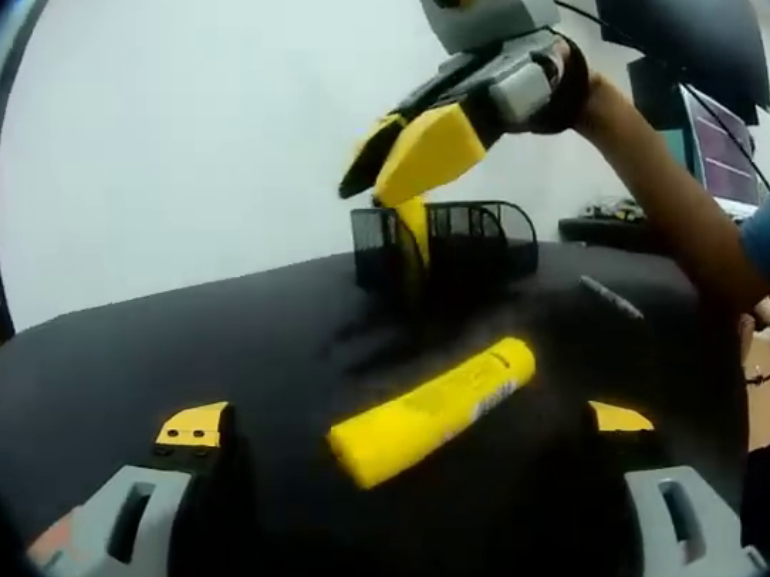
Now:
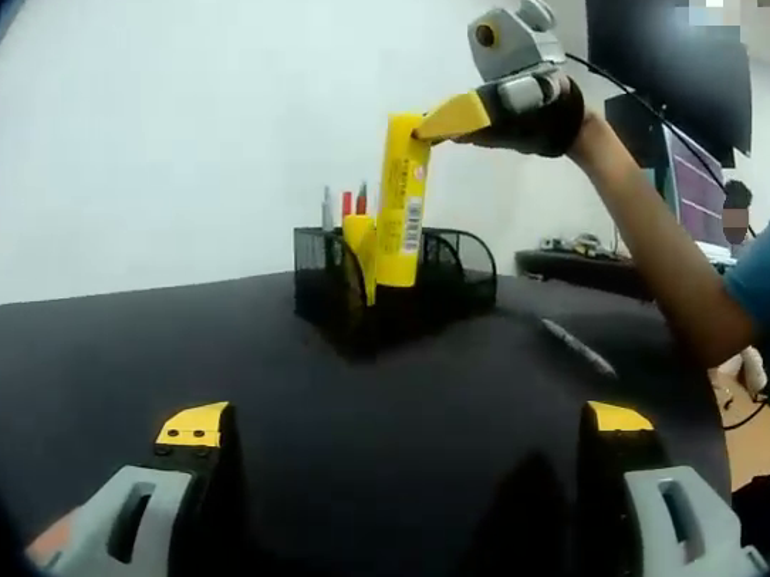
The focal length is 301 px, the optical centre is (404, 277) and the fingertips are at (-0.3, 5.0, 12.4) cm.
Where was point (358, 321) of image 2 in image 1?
[416, 295]
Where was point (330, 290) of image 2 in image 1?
[388, 267]
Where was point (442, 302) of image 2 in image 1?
[487, 270]
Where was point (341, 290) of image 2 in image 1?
[400, 266]
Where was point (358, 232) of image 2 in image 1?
[410, 209]
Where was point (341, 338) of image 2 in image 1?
[400, 312]
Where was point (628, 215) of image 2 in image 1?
[639, 175]
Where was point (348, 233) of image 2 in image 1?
[402, 211]
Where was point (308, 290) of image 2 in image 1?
[369, 268]
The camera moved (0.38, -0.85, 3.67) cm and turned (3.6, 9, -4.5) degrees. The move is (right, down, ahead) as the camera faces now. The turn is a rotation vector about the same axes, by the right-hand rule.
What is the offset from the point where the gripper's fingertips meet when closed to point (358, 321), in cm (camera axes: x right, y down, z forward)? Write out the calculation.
Same point in image 1: (416, 295)
Lens distortion: too large to triangulate
Depth ≈ 27.9 cm
Right of the camera = (x − centre x) × depth / focal length = (358 − 404) × 27.9 / 301 = -4.3 cm
Down from the camera = (y − centre y) × depth / focal length = (321 − 277) × 27.9 / 301 = 4.1 cm
From the fingertips = (right, down, depth) − fingertips = (-4.3, 4.1, 27.9) − (-0.3, 5.0, 12.4) = (-4.0, -0.9, 15.5) cm
Would the fingertips close on that exact spot? no
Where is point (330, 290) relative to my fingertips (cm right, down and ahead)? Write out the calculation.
Same point in image 1: (388, 267)
Lens distortion: too large to triangulate
Depth ≈ 29.0 cm
Right of the camera ≈ -7.3 cm
Down from the camera ≈ 1.3 cm
From the fingertips = (right, down, depth) − fingertips = (-7.3, 1.3, 29.0) − (-0.3, 5.0, 12.4) = (-7.0, -3.7, 16.6) cm
Would the fingertips close on that exact spot? no
